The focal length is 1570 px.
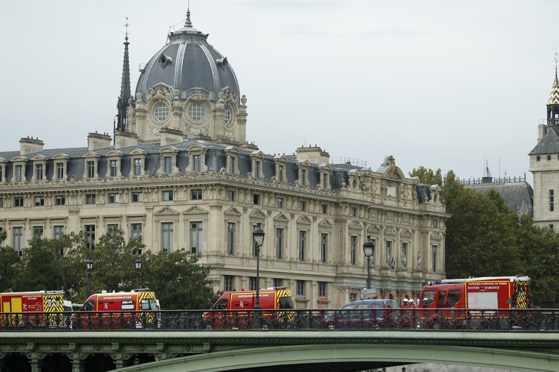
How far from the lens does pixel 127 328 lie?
5782 centimetres

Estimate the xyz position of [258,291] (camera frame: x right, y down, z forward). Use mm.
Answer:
(-809, 3998, 59420)

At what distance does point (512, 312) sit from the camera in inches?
1940

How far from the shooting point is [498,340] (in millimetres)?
47796

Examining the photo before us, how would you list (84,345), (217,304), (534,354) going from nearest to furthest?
(534,354) < (84,345) < (217,304)

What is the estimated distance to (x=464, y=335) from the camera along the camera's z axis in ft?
160

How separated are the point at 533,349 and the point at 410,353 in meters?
4.64

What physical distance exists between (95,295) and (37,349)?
47.6 feet

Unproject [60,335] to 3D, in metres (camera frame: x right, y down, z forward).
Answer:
(-8.17, 5.59, 58.35)

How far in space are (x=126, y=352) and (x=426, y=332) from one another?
12687mm

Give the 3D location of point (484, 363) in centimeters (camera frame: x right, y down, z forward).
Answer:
(634, 549, 4836)

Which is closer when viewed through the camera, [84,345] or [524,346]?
[524,346]

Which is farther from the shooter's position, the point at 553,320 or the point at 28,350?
the point at 28,350

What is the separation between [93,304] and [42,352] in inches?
573

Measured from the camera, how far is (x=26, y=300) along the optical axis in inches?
2912

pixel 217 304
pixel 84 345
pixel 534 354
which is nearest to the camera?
pixel 534 354

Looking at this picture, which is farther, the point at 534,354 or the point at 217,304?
the point at 217,304

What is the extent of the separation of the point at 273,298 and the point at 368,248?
14.6 meters

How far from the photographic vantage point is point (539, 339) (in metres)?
46.6

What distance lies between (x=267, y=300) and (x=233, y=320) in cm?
2126

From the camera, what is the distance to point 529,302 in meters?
74.0

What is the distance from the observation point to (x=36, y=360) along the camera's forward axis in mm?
59621

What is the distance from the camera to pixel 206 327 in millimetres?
55883
